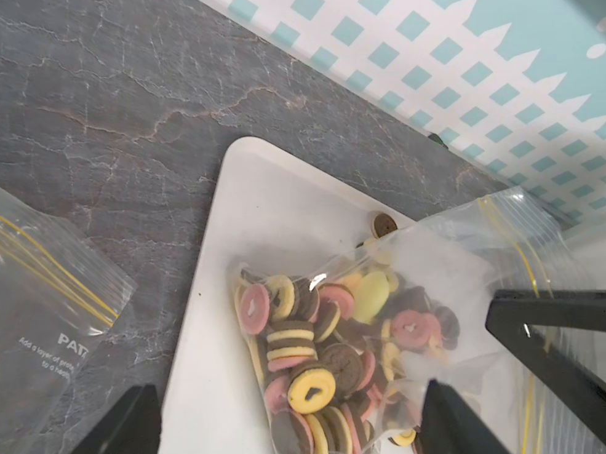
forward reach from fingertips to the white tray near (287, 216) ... 10 inches
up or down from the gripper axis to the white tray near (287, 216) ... down
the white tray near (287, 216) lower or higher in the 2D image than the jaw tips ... higher
